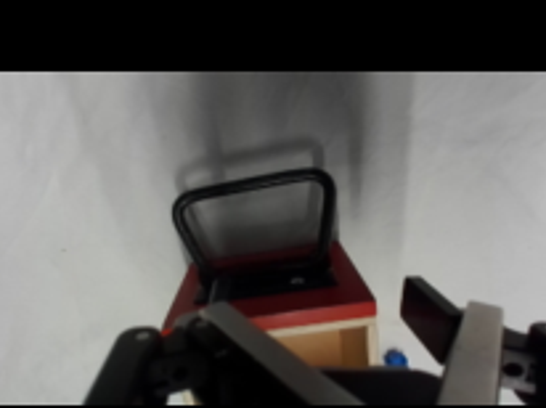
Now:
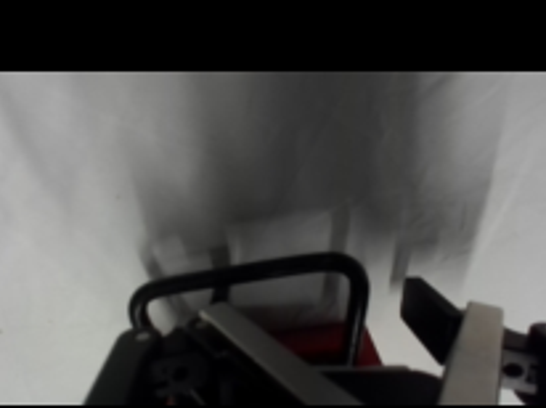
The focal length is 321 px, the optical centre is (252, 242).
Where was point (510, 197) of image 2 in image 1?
[429, 140]
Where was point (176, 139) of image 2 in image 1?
[205, 96]
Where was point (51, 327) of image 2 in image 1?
[103, 245]
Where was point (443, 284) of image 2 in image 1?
[391, 208]
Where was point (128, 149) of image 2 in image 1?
[173, 103]
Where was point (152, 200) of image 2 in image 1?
[186, 140]
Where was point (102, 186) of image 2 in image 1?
[153, 130]
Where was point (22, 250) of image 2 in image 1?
[90, 179]
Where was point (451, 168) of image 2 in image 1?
[388, 118]
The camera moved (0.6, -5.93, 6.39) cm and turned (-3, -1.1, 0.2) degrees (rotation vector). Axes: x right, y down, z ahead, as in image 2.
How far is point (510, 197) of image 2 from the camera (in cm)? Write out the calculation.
Match in image 1: (429, 140)
Lens distortion: small
Corrected for the turn = (429, 140) rotated by (3, 1.1, -0.2) degrees = (440, 119)
Shift in y = 119 - 197 = -78 px
Pixels from centre = 119 - 242 = -123 px
Depth = (focal length * move down - pixels from centre * move ahead) / shift = (321 * (-5.93) - (-123) * 6.39) / (-78) = (-1903.53 - (-785.97)) / (-78) = -1117.56 / (-78) = 14.3 cm
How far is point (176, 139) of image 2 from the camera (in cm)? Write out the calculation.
Match in image 1: (205, 96)
Lens distortion: small
Corrected for the turn = (205, 96) rotated by (3, 1.1, -0.2) degrees = (210, 76)
Shift in y = 76 - 139 = -63 px
Pixels from centre = 76 - 242 = -166 px
Depth = (focal length * move down - pixels from centre * move ahead) / shift = (321 * (-5.93) - (-166) * 6.39) / (-63) = (-1903.53 - (-1060.74)) / (-63) = -842.79 / (-63) = 13.4 cm
